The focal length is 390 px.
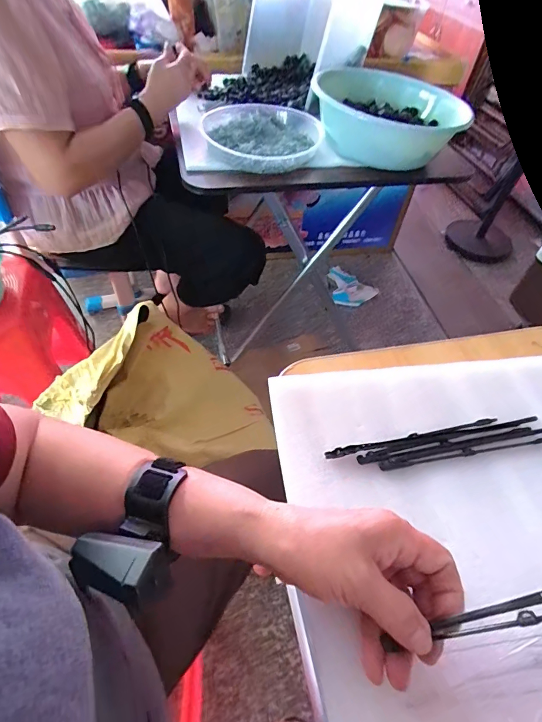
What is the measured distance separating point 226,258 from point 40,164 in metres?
0.438

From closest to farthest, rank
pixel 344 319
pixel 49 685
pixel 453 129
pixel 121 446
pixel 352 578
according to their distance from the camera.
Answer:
pixel 49 685 → pixel 352 578 → pixel 121 446 → pixel 453 129 → pixel 344 319

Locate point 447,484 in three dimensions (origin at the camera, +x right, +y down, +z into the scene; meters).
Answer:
(0.152, 0.107, 0.335)

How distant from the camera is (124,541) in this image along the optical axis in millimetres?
259

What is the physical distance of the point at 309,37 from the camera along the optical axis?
987 millimetres

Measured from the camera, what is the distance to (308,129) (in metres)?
0.795

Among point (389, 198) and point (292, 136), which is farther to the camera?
point (389, 198)

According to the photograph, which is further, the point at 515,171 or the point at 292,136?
the point at 515,171

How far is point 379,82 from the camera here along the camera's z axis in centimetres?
76.3

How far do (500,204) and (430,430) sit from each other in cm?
182.4

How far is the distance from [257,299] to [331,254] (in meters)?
0.425

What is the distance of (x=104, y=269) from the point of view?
956 millimetres

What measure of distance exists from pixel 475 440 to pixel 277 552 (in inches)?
8.92

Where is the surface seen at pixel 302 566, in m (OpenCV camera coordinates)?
(0.019, 0.123, 0.233)

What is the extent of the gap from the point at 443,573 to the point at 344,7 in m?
0.950

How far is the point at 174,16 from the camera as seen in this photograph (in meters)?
1.050

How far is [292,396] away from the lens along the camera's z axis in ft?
1.194

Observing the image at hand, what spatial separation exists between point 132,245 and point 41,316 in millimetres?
282

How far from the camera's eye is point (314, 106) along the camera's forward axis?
33.21 inches

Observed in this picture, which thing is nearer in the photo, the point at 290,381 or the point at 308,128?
the point at 290,381

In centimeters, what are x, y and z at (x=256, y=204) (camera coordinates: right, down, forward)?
(-4.8, -49.8, 123.2)

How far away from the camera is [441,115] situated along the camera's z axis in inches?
30.52

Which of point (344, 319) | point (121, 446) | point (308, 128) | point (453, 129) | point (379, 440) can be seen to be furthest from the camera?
point (344, 319)
